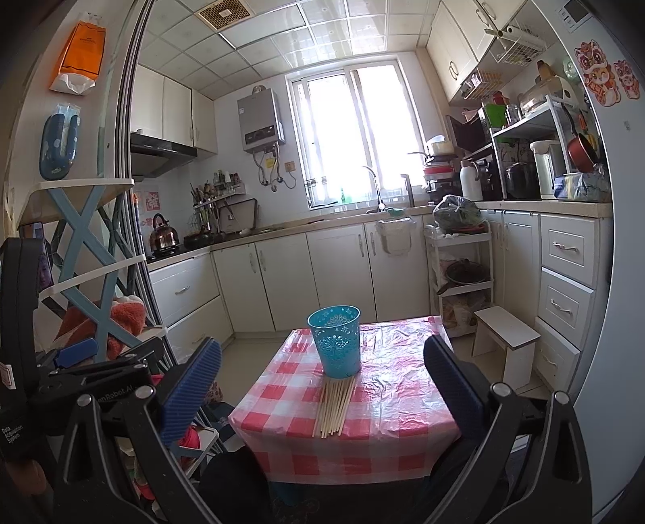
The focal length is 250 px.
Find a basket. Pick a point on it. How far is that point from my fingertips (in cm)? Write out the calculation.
Where the fingertips would meet: pixel (324, 338), depth ≈ 12.9 cm
Basket: pixel (330, 339), depth ≈ 56.1 cm
Forward = object depth - fingertip depth = 56.1 - 12.9 = 43.2 cm
Right of the fingertips ≈ 1.7 cm
Down from the fingertips ≈ 12.4 cm
Total distance = √(forward² + right² + down²) = √(43.2² + 1.7² + 12.4²) = 45.0 cm
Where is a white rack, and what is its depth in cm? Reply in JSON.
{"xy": [478, 239], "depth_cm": 114.1}
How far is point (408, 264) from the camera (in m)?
1.498
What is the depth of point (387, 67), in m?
1.715
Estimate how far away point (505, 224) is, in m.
0.987
